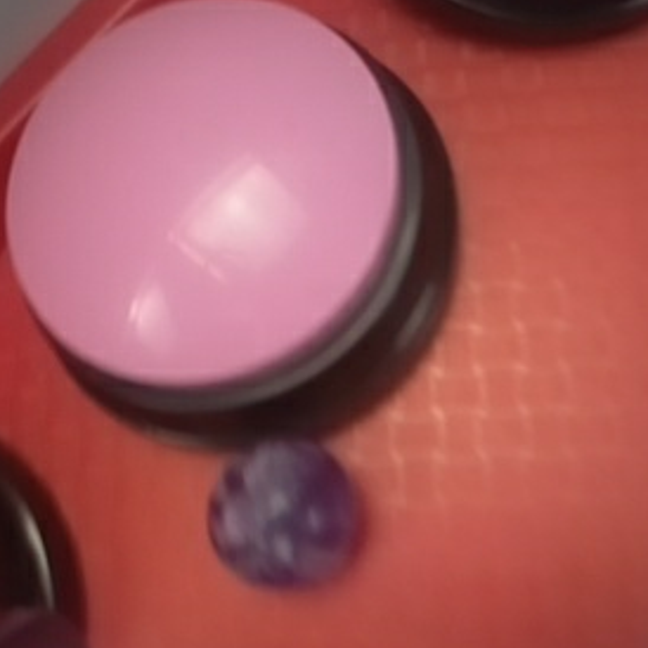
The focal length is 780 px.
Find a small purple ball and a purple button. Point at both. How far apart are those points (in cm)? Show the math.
Small purple ball: pixel (287, 509), depth ≈ 12.8 cm
Purple button: pixel (216, 190), depth ≈ 12.8 cm
Difference across the image ≈ 5.4 cm
Depth difference = 12.8 - 12.8 = 0.0 cm
Distance = sqrt(difference across the image^2 + depth difference^2) = sqrt(5.4^2 + 0.0^2) = 5.4 cm
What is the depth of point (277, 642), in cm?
14.7
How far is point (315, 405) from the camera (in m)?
0.138
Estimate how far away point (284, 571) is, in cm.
12.7
